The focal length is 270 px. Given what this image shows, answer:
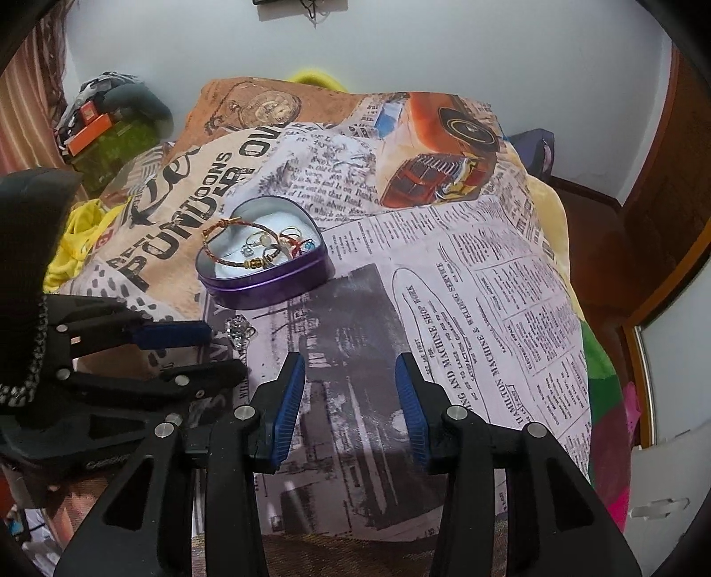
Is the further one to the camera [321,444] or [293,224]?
[293,224]

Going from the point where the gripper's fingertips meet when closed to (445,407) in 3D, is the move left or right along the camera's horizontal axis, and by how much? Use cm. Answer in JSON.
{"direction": "right", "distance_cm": 3.2}

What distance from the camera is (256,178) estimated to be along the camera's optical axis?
0.861 ft

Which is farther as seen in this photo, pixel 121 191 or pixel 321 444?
pixel 121 191

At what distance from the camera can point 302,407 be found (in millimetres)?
140

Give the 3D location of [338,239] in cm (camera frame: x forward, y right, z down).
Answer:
(23.3, -0.7, -4.6)

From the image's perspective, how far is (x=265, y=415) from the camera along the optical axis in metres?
0.08

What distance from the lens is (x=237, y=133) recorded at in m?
0.31

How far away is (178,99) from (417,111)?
143.9 centimetres

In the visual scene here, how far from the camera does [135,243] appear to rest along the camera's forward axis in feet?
0.73

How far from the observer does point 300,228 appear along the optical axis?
21.0 centimetres

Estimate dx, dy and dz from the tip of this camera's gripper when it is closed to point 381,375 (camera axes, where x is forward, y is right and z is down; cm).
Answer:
(2.1, 1.9, 1.0)

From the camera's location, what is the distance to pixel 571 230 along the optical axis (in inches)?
41.80

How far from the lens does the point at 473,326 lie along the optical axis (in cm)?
16.9

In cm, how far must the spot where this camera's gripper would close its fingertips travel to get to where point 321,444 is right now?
4.4

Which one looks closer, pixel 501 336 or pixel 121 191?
pixel 501 336

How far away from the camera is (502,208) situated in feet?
0.86

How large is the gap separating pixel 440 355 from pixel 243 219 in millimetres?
195

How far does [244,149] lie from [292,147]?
7.1 cm

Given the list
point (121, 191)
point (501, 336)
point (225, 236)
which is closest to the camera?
point (501, 336)

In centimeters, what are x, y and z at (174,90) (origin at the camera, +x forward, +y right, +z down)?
(100.0, -97.9, -115.7)

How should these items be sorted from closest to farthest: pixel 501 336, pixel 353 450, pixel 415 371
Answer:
pixel 415 371
pixel 353 450
pixel 501 336

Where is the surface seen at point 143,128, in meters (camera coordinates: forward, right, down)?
(1.065, -1.202, -0.981)

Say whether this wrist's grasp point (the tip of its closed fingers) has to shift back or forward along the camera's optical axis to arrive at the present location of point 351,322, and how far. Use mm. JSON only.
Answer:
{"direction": "forward", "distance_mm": 48}

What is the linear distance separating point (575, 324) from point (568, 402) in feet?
0.24

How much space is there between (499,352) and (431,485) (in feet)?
0.31

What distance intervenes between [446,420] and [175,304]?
20.8 centimetres
